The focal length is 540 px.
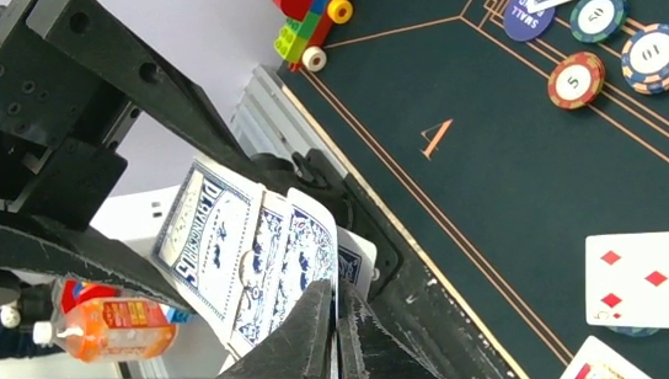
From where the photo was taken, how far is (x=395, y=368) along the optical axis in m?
0.083

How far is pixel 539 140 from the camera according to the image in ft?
1.439

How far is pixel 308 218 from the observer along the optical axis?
17.8 centimetres

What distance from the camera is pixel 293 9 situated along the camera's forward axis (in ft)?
2.016

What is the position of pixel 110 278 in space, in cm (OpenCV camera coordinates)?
(-9.8, 3.9, 23.0)

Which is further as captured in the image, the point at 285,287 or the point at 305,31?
the point at 305,31

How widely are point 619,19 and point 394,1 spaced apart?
253 mm

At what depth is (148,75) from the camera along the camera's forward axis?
0.719ft

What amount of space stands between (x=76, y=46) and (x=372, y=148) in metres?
0.414

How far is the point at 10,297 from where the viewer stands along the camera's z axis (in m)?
0.465

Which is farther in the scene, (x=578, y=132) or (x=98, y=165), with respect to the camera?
(x=578, y=132)

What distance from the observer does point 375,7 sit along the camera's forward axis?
610 mm

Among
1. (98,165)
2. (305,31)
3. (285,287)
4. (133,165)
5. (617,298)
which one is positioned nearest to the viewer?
(285,287)

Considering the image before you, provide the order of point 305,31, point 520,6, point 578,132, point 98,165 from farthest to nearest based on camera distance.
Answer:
point 305,31
point 520,6
point 578,132
point 98,165

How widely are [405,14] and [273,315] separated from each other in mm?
458

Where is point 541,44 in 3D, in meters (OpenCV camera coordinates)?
(0.172, -0.119, 0.450)

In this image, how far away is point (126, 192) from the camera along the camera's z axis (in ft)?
2.608

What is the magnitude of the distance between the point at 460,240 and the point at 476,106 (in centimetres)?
12.3

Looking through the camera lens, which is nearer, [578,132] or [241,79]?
[578,132]

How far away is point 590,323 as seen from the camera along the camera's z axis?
14.45 inches

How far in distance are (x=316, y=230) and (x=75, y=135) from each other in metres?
0.128

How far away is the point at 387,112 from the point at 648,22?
255 mm

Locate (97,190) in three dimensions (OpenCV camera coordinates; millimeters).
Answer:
(-112, 1, 254)
